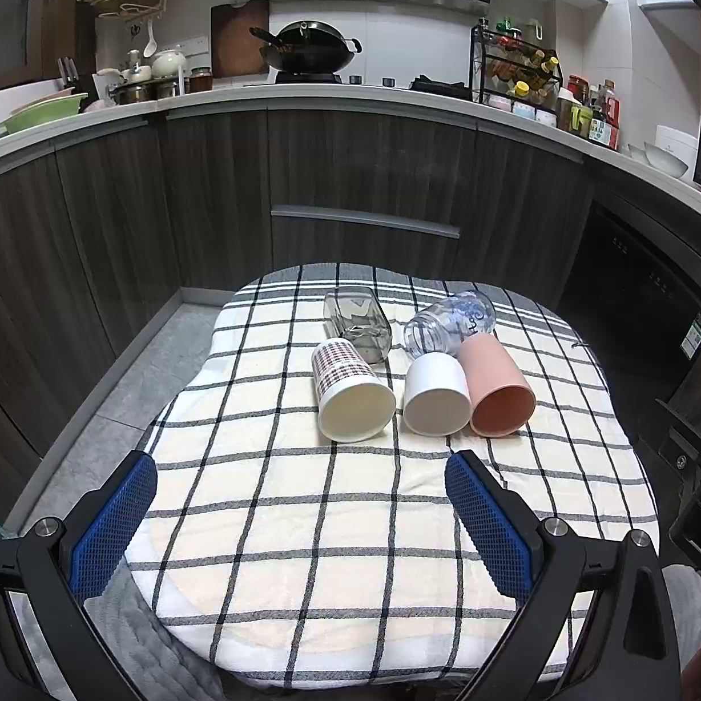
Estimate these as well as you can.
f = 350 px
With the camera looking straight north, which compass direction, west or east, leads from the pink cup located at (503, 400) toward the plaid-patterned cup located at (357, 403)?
west
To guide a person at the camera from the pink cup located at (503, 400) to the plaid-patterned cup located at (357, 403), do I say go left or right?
left
